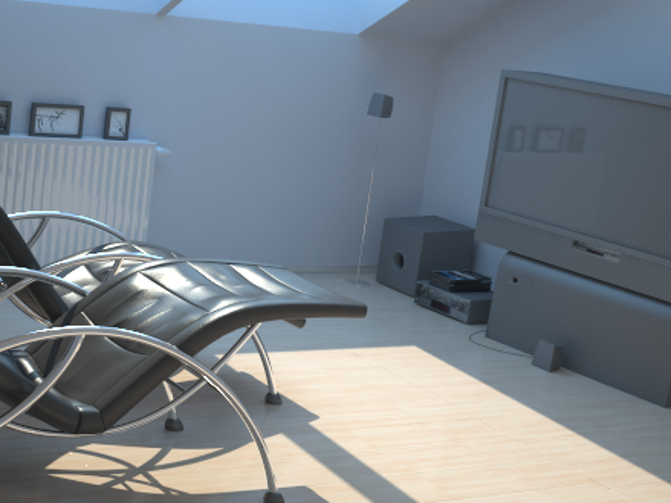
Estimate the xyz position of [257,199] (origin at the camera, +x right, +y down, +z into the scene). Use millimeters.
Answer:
(-475, -315, 8207)

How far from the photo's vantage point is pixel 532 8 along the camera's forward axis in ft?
26.5

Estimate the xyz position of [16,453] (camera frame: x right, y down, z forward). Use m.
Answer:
(-1.16, 0.73, 4.84)

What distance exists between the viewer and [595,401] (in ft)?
21.6

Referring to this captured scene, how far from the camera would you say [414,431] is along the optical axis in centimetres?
575

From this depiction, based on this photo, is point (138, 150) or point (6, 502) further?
point (138, 150)

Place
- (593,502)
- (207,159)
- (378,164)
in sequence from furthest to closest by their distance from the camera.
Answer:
(378,164), (207,159), (593,502)

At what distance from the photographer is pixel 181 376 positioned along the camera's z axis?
6.03m

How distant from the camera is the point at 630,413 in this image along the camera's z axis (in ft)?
21.2

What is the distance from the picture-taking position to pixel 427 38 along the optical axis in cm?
861

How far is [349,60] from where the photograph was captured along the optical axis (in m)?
8.34

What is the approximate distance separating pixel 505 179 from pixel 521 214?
9.0 inches

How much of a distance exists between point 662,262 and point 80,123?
3.15m

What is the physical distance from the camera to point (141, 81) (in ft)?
24.9

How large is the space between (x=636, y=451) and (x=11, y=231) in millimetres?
2813

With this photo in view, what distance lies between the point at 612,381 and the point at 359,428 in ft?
5.76

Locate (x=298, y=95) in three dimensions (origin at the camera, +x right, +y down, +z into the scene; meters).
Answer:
(-0.22, -0.94, 8.19)

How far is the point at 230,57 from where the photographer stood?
310 inches

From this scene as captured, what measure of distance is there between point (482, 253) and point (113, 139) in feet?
7.91

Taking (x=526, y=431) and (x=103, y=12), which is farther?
(x=103, y=12)

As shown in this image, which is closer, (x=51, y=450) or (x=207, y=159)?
(x=51, y=450)

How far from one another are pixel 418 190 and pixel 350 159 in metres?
0.60

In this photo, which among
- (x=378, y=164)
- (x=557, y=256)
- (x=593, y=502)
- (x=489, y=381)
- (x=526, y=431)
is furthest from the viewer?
(x=378, y=164)
